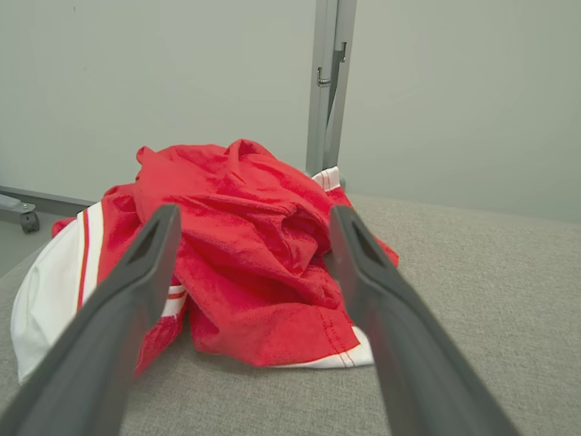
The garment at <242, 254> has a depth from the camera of 22 centimetres.
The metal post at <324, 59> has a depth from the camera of 62 centimetres.
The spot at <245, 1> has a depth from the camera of 59 centimetres.
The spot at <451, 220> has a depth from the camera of 39 centimetres.
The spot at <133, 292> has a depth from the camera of 7 centimetres.
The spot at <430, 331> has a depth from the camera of 7 centimetres.
